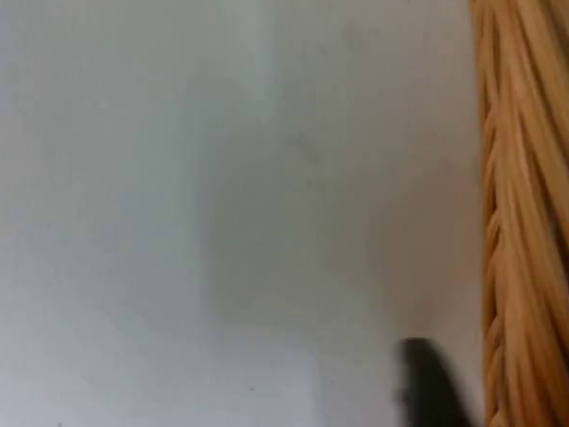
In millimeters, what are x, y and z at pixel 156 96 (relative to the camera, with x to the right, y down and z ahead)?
(-29, -26, 132)

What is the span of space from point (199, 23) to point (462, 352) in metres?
0.104

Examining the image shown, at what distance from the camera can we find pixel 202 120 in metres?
0.135

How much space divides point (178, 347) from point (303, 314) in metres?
0.031

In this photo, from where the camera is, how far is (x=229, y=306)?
14.1cm

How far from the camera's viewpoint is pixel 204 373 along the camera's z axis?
0.465ft

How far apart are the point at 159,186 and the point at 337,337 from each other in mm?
57

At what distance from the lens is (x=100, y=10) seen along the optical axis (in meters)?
0.129

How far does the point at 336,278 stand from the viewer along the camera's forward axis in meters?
0.144

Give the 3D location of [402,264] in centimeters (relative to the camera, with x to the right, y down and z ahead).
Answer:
(3.0, 1.3, 14.7)

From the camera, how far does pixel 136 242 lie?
135mm

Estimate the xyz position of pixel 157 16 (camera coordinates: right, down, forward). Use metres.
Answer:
(-0.028, -0.043, 0.130)

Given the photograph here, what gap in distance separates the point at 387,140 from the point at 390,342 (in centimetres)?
5.1

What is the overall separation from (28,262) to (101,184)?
2.4 centimetres

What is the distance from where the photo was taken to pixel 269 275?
141 mm

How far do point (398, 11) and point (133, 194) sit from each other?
0.245 ft

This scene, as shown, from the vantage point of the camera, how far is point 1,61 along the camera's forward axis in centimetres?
12.7

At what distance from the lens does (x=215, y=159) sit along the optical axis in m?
0.136
